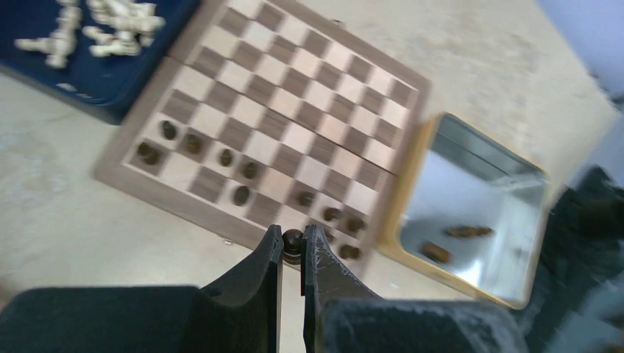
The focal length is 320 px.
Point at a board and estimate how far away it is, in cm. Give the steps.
Position in the image: (274, 90)
Endpoints: (157, 72), (394, 181)
Apparent span = √((394 - 157)² + (181 - 72)²) = 261 px
Physical span ≈ 28.3 cm
Depth = focal length × physical span / apparent span = 320 × 28.3 / 261 = 34.7 cm
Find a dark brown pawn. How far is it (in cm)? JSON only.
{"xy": [170, 132], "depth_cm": 29.9}
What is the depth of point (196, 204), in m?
0.311
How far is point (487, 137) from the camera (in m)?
0.391
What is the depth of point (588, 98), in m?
0.539
